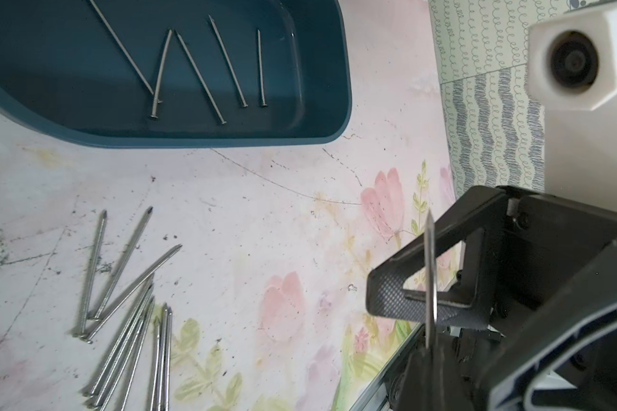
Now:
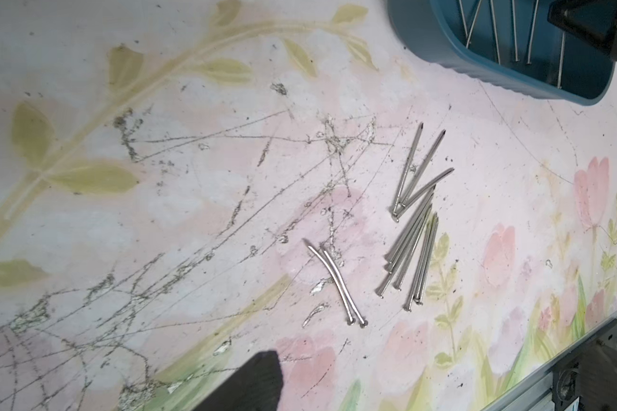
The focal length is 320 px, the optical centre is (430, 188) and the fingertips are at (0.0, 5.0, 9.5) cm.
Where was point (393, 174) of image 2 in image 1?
[67, 288]
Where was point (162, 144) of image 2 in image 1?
out of view
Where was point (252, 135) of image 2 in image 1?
out of view
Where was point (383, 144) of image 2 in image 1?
[32, 258]
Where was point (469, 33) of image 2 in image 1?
[156, 91]
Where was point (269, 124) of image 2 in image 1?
out of view
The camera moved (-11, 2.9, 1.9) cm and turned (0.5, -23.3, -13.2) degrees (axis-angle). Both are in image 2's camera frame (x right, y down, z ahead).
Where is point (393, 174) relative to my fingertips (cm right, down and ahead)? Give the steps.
Same point in image 1: (67, 288)
Lens distortion: small
Corrected for the turn = (67, 288) rotated by (-0.5, 23.3, 13.2) degrees = (269, 213)
Disparity in x = 269 - 393 = -124 px
Pixels from centre = 269 - 430 = -161 px
Depth = (focal length · move right - pixels from centre · move ahead) / disparity = (320 · (-11) - (-161) · 1.9) / (-124) = (-3520 - (-305.9)) / (-124) = -3214.1 / (-124) = 25.9 cm
Right of the camera = (x - centre x) · depth / focal length = (393 - 430) · 25.9 / 320 = -3.0 cm
Down from the camera = (y - centre y) · depth / focal length = (174 - 188) · 25.9 / 320 = -1.1 cm
Offset = (right, down, depth) - fingertips = (-3.0, -1.1, 25.9) - (0.0, 5.0, 9.5) = (-3.0, -6.1, 16.4) cm
Between the fingers? no
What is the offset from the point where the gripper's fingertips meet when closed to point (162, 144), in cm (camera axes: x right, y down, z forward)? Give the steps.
Same point in image 1: out of view, so can't triangulate
Estimated depth ≈ 17.0 cm
Right of the camera ≈ -14.3 cm
Down from the camera ≈ -2.2 cm
Offset = (right, down, depth) - fingertips = (-14.3, -2.2, 17.0) - (0.0, 5.0, 9.5) = (-14.3, -7.2, 7.5) cm
Between the fingers? no
